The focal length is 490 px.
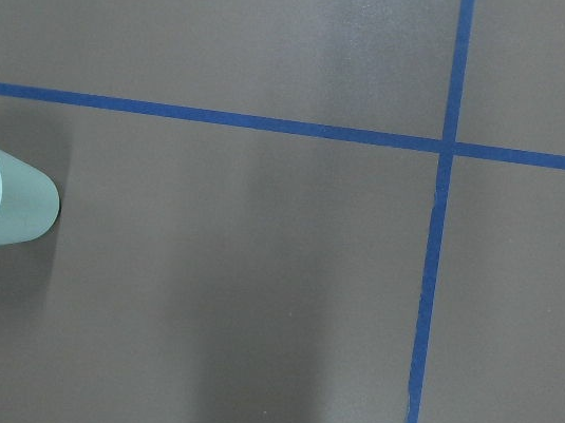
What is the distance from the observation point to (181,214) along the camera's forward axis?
387mm

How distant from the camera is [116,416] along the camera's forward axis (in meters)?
0.377

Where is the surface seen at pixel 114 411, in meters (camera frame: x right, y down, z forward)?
(-0.129, 0.154, 0.378)

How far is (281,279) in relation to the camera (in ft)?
1.232

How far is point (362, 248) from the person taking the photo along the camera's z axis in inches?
14.64

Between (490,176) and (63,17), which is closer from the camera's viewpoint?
(490,176)

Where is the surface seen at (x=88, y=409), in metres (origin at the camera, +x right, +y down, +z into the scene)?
(-0.150, 0.153, 0.380)

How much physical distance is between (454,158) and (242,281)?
189mm

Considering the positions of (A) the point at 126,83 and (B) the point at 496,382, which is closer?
(B) the point at 496,382

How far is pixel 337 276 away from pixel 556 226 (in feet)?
0.555

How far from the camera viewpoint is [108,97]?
0.399 meters

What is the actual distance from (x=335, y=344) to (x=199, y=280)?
116 millimetres

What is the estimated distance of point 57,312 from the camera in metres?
0.388

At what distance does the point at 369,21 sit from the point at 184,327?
0.281 m

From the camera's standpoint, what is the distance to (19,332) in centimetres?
39.0

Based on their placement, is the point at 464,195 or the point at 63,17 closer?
the point at 464,195

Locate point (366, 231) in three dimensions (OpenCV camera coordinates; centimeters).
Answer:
(6.5, 1.5, 37.3)

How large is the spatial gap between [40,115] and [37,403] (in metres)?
0.228

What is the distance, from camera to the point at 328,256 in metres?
0.374

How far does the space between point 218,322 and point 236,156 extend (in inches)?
5.11

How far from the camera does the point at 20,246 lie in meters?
0.395
